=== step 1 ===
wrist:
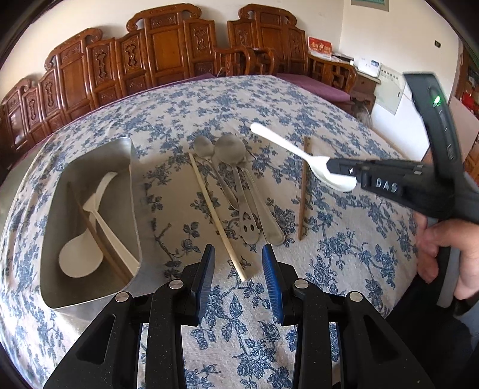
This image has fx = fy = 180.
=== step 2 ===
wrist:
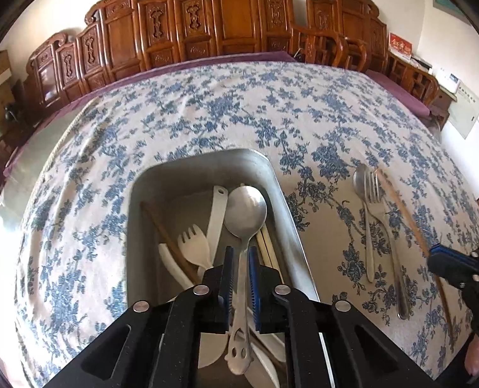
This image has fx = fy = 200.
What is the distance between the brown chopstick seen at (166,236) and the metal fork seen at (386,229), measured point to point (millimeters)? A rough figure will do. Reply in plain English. I get 233 mm.
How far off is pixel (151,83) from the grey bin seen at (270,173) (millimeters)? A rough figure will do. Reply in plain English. Approximately 491 mm.
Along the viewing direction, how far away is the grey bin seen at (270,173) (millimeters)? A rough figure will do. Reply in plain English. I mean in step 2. I'd estimate 160 mm.
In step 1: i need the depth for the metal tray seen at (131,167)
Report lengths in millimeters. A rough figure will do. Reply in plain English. Roughly 162 mm from the viewpoint.
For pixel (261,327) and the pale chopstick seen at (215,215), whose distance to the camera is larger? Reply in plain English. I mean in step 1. The pale chopstick seen at (215,215).
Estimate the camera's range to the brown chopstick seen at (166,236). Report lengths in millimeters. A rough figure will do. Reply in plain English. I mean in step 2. Around 154 mm.
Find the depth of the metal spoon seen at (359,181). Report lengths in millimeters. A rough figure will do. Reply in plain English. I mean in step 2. 211 mm from the camera.
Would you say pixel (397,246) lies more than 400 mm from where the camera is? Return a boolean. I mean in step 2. False
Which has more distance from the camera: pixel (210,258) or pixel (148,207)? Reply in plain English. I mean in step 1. Pixel (148,207), by depth.
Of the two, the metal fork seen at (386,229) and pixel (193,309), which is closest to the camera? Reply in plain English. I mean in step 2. I'd say pixel (193,309).
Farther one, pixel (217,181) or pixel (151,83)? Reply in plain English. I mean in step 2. It's pixel (151,83).
